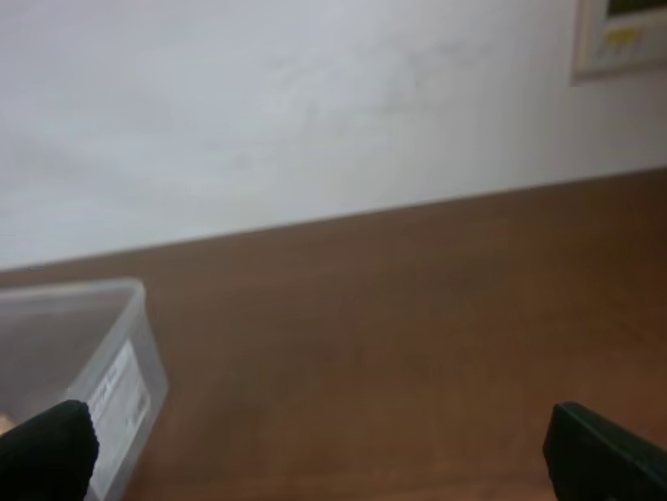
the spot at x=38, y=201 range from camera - 604 millimetres
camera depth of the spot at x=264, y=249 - 585 millimetres
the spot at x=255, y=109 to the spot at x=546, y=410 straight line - 440 millimetres
